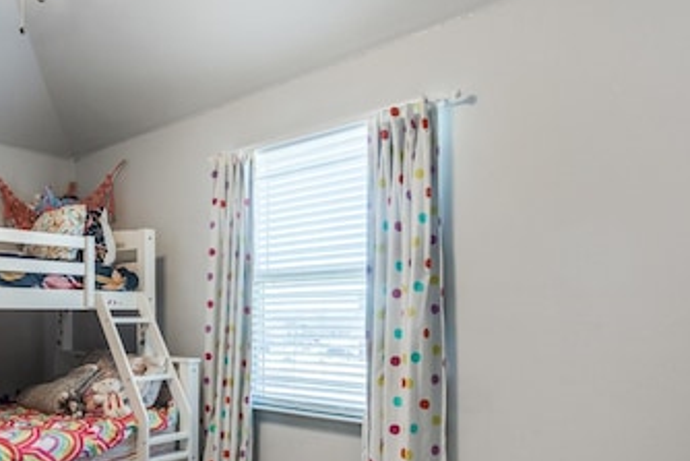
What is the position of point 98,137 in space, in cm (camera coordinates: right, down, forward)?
(-172, -65, 412)

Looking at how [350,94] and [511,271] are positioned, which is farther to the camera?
[350,94]

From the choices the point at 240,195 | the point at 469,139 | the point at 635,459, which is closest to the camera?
the point at 635,459

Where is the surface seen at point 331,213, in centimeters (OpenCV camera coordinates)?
(-9, -7, 306)

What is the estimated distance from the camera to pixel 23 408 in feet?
9.94

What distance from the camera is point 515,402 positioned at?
247 cm

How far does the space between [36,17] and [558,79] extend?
8.89ft

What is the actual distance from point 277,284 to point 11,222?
6.73 feet

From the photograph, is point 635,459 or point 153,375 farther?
point 153,375

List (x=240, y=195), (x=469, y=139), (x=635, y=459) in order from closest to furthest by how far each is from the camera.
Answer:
(x=635, y=459), (x=469, y=139), (x=240, y=195)

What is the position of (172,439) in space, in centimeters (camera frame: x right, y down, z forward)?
(-87, 106, 289)

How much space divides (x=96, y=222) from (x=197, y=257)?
2.03 ft

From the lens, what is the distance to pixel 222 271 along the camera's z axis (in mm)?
3267

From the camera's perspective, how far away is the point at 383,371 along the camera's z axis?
8.72 ft

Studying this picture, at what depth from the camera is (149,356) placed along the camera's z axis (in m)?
3.21

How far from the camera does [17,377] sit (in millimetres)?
3838

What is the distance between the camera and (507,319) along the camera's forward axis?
8.31 ft

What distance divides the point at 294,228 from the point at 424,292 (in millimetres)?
865

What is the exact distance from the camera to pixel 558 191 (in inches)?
98.0

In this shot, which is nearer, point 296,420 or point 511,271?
point 511,271

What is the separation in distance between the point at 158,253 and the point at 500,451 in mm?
2330

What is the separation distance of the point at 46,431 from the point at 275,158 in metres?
1.77

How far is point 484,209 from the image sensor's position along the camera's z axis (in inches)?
104
